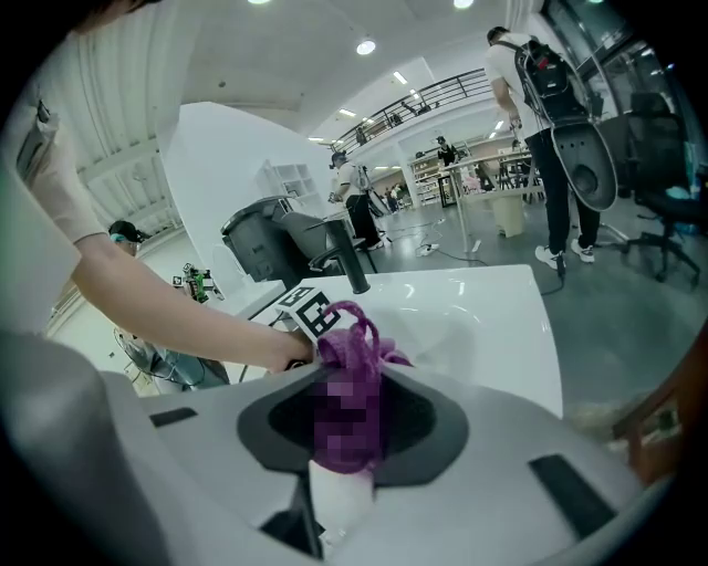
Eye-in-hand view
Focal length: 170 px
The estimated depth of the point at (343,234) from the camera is 35.1 centimeters.
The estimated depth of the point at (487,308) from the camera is 20.0 centimeters.
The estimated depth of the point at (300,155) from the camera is 249.8 centimeters.
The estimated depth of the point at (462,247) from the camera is 139.4 centimeters.
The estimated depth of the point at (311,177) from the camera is 264.2 centimeters.
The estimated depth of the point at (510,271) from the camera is 22.2 centimeters.
